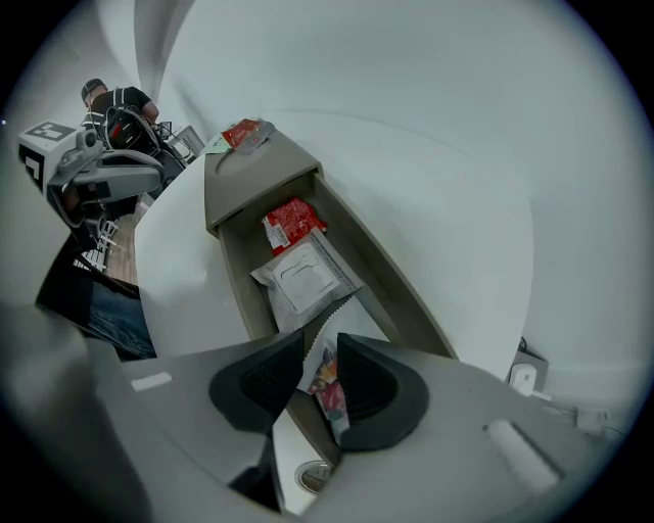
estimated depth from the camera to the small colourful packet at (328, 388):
9.8 cm
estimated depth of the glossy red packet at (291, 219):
15.8 cm
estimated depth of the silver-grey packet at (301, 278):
13.4 cm
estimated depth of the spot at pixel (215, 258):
18.6 cm
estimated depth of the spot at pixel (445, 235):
15.1 cm
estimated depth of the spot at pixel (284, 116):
35.6 cm
